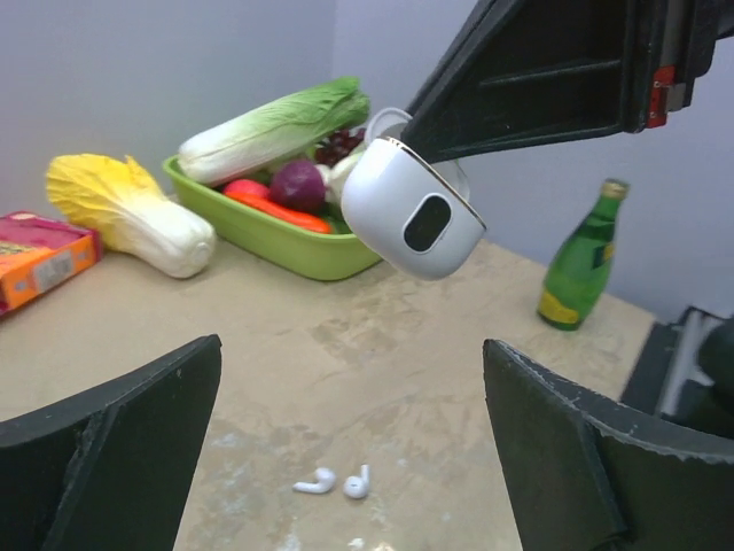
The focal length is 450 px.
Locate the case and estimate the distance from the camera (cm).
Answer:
(411,212), 14.2 cm

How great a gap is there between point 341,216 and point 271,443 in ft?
1.096

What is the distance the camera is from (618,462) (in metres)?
0.069

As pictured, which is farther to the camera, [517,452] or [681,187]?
[681,187]

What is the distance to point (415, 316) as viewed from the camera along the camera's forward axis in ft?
1.783

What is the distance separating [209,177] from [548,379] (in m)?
0.576

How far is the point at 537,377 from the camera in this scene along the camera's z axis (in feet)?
0.357

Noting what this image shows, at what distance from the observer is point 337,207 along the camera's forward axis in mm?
604

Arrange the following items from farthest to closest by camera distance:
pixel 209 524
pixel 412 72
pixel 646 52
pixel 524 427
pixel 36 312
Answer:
pixel 412 72, pixel 36 312, pixel 209 524, pixel 646 52, pixel 524 427

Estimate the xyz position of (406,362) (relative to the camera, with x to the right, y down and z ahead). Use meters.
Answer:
(0.034, 0.087, 0.472)

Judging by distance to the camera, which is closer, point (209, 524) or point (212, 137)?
point (209, 524)

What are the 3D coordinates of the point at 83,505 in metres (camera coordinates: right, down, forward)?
(-0.051, 0.039, 0.077)

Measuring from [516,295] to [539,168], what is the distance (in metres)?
0.216

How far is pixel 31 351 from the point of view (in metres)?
0.413

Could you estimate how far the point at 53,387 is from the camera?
0.384 metres

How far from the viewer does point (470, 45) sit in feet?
0.513

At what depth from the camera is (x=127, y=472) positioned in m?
0.091

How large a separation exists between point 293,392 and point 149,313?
0.192 m
